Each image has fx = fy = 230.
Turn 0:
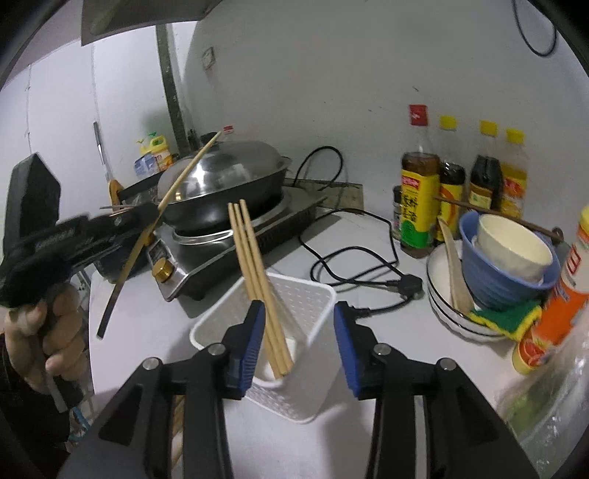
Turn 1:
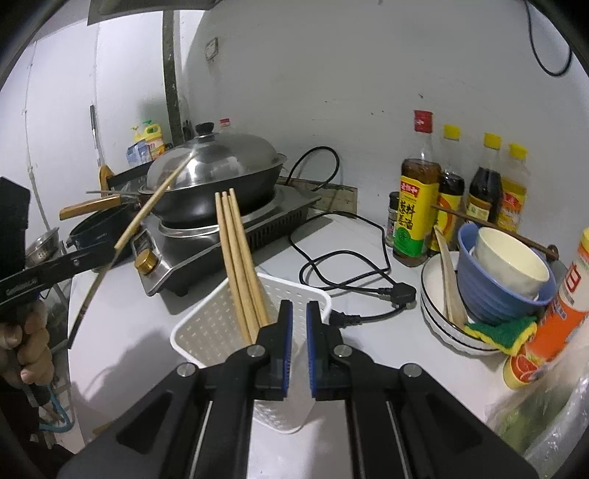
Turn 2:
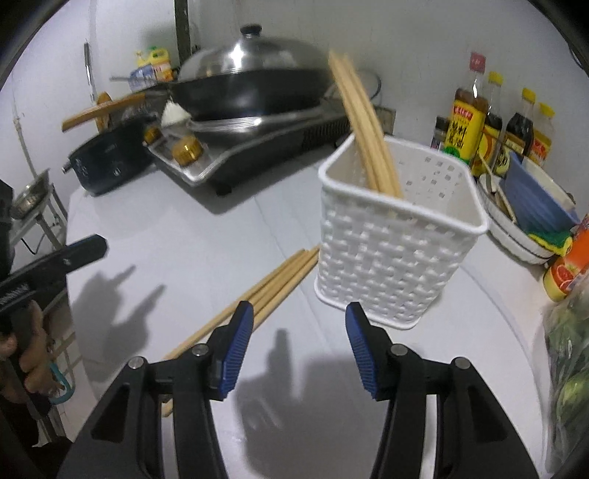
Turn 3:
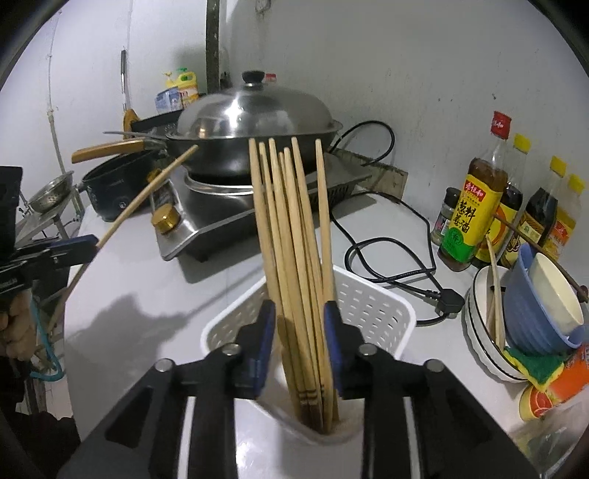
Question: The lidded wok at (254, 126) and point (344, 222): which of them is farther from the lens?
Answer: point (344, 222)

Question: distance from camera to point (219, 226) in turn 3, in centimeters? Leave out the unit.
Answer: 26.8

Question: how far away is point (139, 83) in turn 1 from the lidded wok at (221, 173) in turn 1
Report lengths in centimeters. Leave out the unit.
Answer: 110.2

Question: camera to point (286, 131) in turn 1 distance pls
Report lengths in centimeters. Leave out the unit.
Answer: 58.6

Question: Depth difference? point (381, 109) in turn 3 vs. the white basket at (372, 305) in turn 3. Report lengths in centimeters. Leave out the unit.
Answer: 26.7

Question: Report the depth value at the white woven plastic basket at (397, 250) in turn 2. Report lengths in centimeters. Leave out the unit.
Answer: 11.8

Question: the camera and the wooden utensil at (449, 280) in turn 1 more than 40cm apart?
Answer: no

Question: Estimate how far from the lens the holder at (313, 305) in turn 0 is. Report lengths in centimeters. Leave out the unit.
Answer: 21.3

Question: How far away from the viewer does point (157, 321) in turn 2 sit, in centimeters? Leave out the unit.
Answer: 17.8

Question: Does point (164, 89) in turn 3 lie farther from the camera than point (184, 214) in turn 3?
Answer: yes

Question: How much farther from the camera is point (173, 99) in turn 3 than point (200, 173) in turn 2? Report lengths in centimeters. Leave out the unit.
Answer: 47.6

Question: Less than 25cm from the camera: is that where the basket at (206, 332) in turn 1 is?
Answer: yes

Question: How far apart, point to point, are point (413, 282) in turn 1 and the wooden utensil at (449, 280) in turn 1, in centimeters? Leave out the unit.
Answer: 9.5

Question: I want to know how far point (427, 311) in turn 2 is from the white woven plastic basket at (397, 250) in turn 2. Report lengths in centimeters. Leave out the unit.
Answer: 10.6

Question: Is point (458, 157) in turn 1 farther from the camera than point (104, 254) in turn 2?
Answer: yes

